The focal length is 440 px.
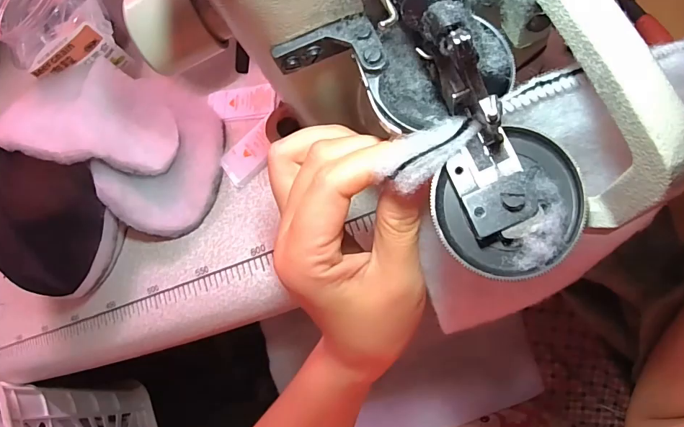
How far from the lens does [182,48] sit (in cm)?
20.8

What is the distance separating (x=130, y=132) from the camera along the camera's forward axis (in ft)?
1.043

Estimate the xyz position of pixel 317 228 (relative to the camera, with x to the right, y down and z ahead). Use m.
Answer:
(-0.009, 0.006, 0.174)

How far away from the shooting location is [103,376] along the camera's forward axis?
0.525 meters

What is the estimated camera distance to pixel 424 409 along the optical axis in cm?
39.9

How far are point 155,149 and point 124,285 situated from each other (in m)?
0.121

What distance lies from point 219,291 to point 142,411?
0.377 m

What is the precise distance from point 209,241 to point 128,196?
0.074 m

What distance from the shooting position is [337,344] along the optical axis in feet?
0.667

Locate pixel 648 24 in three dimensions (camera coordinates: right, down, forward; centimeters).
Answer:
(24.2, -14.6, 26.5)

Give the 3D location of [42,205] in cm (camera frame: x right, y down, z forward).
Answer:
(-24.7, -0.2, 30.5)

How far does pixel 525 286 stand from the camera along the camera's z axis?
0.206m

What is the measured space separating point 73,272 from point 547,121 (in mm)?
345

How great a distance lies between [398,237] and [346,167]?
36 mm

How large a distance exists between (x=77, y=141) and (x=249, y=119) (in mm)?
143

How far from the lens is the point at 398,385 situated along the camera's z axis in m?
0.414

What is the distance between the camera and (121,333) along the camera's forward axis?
34.1 cm

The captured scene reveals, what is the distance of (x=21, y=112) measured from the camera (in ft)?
0.999
